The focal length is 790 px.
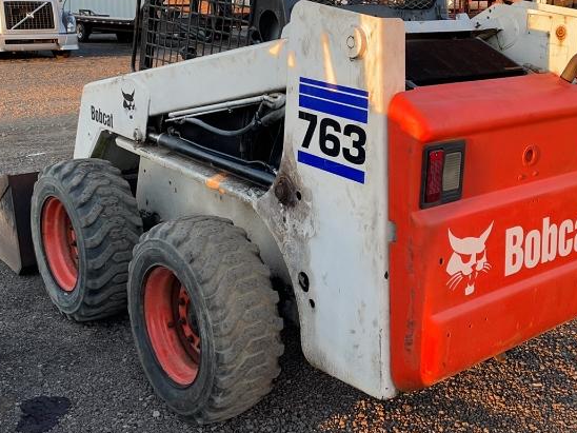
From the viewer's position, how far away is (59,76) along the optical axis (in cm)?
1510

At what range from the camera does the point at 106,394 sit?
3620mm

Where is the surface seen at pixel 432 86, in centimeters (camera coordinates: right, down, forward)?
(51, -46, 278)

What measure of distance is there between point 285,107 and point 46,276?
7.00ft

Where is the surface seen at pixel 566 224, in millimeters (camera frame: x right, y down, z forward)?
(1112, 35, 3080)

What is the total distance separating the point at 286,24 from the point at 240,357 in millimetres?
1287

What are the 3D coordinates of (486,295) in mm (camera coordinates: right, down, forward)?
(722, 288, 2837)

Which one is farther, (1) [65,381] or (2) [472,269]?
(1) [65,381]

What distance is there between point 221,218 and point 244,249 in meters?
0.30

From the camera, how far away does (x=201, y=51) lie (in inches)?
148

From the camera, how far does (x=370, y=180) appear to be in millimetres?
2570

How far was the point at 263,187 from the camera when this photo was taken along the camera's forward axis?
10.6ft

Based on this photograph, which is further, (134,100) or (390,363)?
(134,100)

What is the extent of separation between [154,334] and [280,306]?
0.57m

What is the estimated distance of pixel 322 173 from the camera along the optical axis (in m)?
2.76

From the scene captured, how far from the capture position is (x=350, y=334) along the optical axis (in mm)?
2795

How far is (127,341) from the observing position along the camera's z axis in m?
4.09

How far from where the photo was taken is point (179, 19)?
3.87m

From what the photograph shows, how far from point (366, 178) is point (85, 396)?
5.89 ft

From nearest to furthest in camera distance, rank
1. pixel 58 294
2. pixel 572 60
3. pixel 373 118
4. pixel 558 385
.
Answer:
pixel 373 118 < pixel 572 60 < pixel 558 385 < pixel 58 294

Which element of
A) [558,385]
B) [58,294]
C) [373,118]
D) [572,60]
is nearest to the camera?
[373,118]

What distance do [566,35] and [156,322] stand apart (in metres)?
2.18

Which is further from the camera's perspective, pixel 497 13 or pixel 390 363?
pixel 497 13
